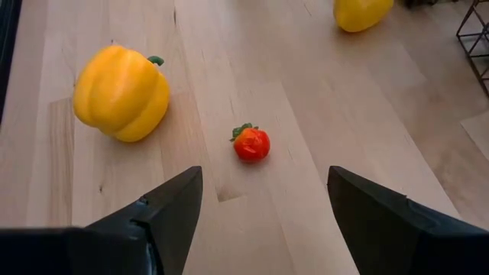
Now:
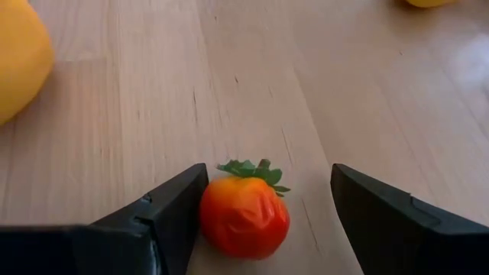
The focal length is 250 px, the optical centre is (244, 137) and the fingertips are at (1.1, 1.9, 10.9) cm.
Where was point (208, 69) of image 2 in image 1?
[236, 88]
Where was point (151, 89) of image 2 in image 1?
[211, 103]
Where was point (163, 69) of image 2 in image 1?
[214, 92]
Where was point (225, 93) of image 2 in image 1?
[245, 98]
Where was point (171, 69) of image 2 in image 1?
[218, 92]
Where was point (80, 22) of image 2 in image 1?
[173, 74]
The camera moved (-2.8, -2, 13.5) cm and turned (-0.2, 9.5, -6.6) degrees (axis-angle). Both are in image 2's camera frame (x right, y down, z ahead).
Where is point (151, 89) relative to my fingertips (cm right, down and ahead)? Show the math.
In image 1: (211, 103)
Lens distortion: small
Corrected for the turn = (211, 103) rotated by (0.2, -9.5, 6.6) degrees = (172, 95)
Parallax in x = 172 - 151 = 21 px
Pixels from centre = 172 - 244 = -72 px
Depth = (focal length * move right - pixels from centre * move ahead) / parallax = (250 * (-2.8) - (-72) * 13.5) / 21 = (-700 - (-972)) / 21 = 272 / 21 = 13.0 cm
Right of the camera = (x - centre x) * depth / focal length = (151 - 244) * 13.0 / 250 = -4.8 cm
Down from the camera = (y - centre y) * depth / focal length = (89 - 137) * 13.0 / 250 = -2.5 cm
Offset = (right, down, depth) - fingertips = (-4.8, -2.5, 13.0) - (1.1, 1.9, 10.9) = (-5.9, -4.4, 2.1) cm
Would the fingertips close on that exact spot? no
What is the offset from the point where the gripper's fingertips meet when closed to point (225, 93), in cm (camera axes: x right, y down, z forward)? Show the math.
In image 1: (245, 98)
Lens distortion: small
Corrected for the turn = (245, 98) rotated by (0.2, -9.5, 6.6) degrees = (208, 95)
Parallax in x = 208 - 225 = -17 px
Pixels from centre = 208 - 244 = -36 px
Depth = (focal length * move right - pixels from centre * move ahead) / parallax = (250 * (-2.8) - (-36) * 13.5) / (-17) = (-700 - (-486)) / (-17) = -214 / (-17) = 12.6 cm
Right of the camera = (x - centre x) * depth / focal length = (225 - 244) * 12.6 / 250 = -1.0 cm
Down from the camera = (y - centre y) * depth / focal length = (93 - 137) * 12.6 / 250 = -2.2 cm
Offset = (right, down, depth) - fingertips = (-1.0, -2.2, 12.6) - (1.1, 1.9, 10.9) = (-2.1, -4.1, 1.7) cm
Would the fingertips close on that exact spot? no
